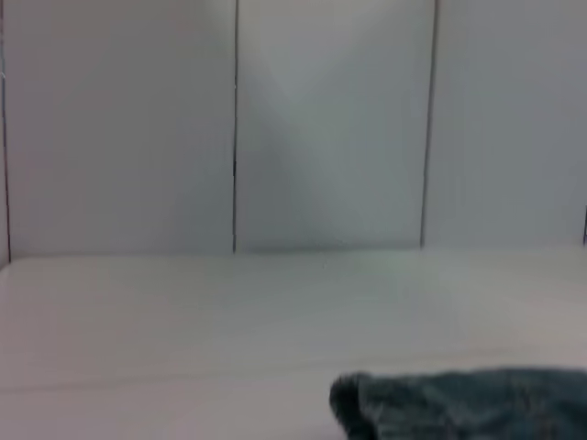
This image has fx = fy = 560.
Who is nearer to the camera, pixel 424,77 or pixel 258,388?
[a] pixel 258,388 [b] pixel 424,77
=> [a]
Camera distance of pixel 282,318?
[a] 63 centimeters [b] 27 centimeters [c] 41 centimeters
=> [a]
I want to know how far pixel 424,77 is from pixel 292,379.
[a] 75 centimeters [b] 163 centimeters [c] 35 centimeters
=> [a]
